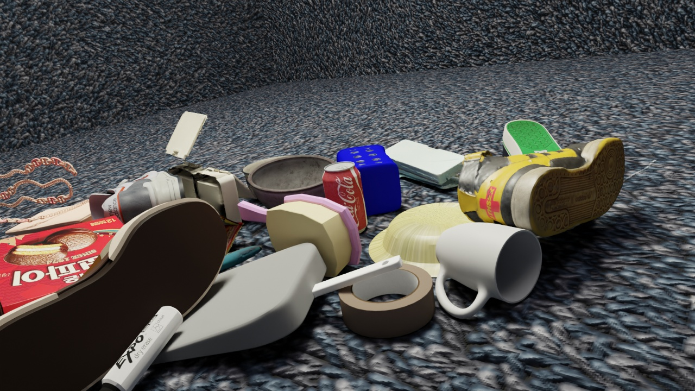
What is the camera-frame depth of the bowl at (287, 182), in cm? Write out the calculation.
Edges: (245, 179), (333, 161)
Physical span parallel to the image plane ≈ 14.7 cm
Span in pixels = sqrt((333 - 245)^2 + (179 - 161)^2) = 90 px
Focal length ≈ 500 px
Depth = focal length * physical span / span in pixels = 500 * 14.7 / 90 = 81.7 cm
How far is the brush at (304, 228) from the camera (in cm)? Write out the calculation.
Edges: (238, 202), (359, 262)
Physical span parallel to the image plane ≈ 17.3 cm
Span in pixels = sqrt((359 - 238)^2 + (262 - 202)^2) = 135 px
Depth = focal length * physical span / span in pixels = 500 * 17.3 / 135 = 64.1 cm
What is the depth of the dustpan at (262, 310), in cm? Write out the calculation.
Edges: (153, 362), (401, 265)
Physical span parallel to the image plane ≈ 27.5 cm
Span in pixels = sqrt((401 - 153)^2 + (362 - 265)^2) = 266 px
Depth = focal length * physical span / span in pixels = 500 * 27.5 / 266 = 51.7 cm
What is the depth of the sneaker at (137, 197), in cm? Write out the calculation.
Edges: (91, 215), (182, 180)
Physical span parallel to the image plane ≈ 15.1 cm
Span in pixels = sqrt((182 - 91)^2 + (215 - 180)^2) = 97 px
Depth = focal length * physical span / span in pixels = 500 * 15.1 / 97 = 77.8 cm
